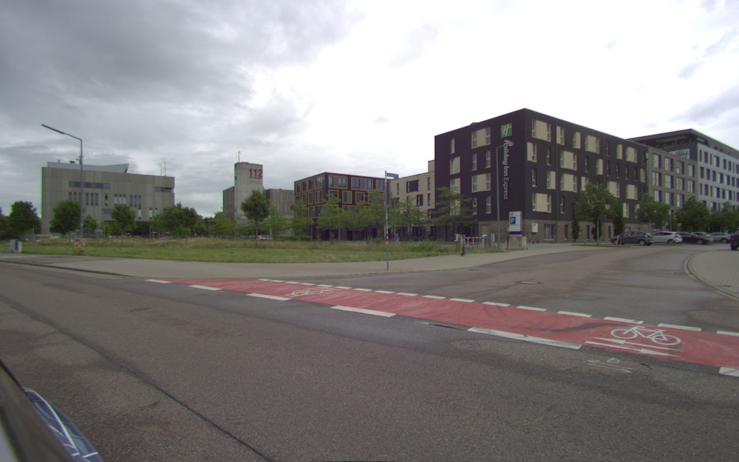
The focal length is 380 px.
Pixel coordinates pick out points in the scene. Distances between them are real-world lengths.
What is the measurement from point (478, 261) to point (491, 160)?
34.5 meters

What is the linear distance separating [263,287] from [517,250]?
75.4 feet

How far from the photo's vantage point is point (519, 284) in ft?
32.8

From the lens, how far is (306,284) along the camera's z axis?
11093mm

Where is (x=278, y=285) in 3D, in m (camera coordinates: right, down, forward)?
(-2.46, 1.57, 11.06)

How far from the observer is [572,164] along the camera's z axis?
52959 millimetres

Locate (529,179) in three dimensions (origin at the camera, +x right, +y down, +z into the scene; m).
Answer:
(20.38, -5.99, 47.26)

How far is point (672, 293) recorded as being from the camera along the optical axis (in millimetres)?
8534

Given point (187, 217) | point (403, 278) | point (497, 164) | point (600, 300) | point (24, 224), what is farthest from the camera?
point (24, 224)

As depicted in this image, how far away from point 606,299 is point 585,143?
56.6m

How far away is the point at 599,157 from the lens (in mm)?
57138

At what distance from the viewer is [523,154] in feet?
154

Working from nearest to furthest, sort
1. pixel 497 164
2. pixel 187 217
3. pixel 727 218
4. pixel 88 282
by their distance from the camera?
pixel 88 282 → pixel 187 217 → pixel 497 164 → pixel 727 218

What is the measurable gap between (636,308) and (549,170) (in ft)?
158

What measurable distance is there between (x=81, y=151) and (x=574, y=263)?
3291 cm

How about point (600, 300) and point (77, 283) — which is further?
point (77, 283)

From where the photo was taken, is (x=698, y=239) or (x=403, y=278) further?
(x=698, y=239)

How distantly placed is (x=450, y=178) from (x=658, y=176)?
141ft

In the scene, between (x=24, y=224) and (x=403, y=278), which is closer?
(x=403, y=278)

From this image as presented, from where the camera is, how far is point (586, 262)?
1787 centimetres

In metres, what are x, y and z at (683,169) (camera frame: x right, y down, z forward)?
(63.59, -11.58, 76.36)

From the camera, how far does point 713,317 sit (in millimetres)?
6006

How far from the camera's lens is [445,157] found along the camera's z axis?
58.0 metres
